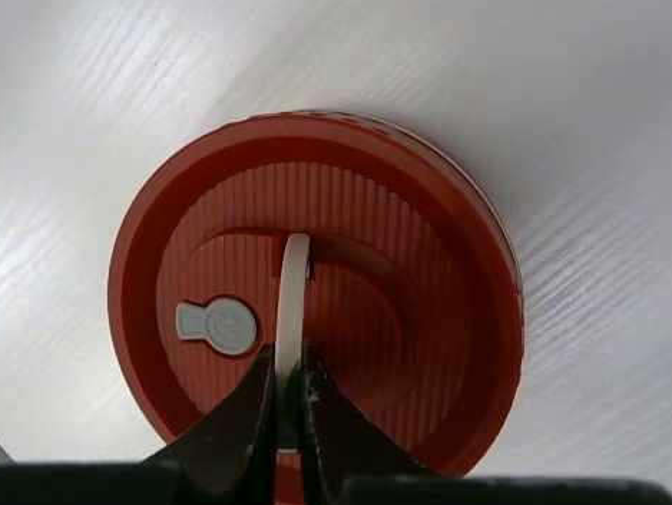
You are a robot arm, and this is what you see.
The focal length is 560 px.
What's the camera depth reading for the white handle at (295, 287) in inches?
Answer:
4.9
What's the camera depth reading for the spot at (485, 139) in inches?
Answer:
7.2
What's the camera depth reading for the spot at (321, 2) in inches?
Answer:
7.3
What's the camera depth reading for the spot at (364, 217) in inches?
Answer:
5.4
What's the camera depth reading for the spot at (532, 174) in inches?
Answer:
7.1
